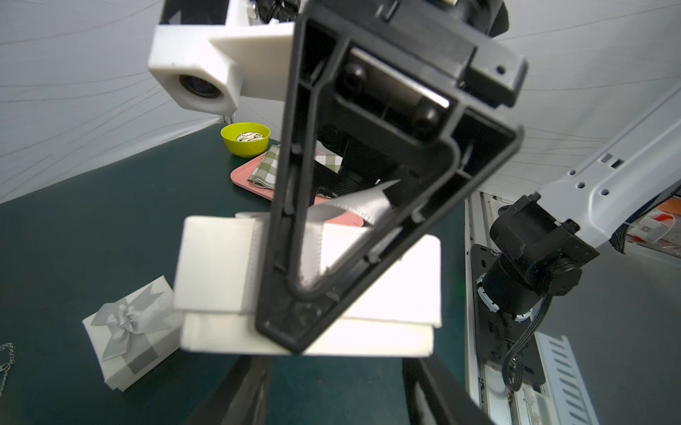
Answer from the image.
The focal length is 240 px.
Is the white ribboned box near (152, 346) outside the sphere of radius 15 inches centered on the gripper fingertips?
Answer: no
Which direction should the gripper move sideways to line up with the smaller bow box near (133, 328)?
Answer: left
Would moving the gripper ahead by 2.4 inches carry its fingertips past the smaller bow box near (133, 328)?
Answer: no
